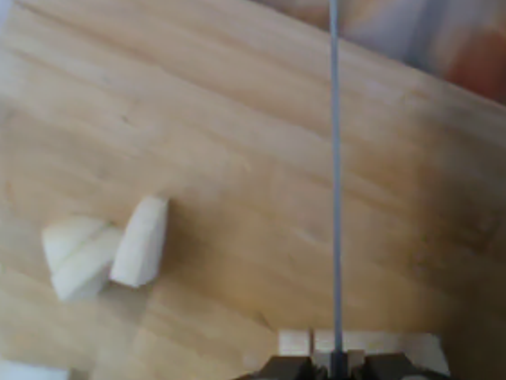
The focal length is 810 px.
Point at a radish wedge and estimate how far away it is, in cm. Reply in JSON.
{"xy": [141, 247], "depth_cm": 30.5}
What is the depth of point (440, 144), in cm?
32.1
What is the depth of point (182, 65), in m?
0.330
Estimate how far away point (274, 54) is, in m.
0.329
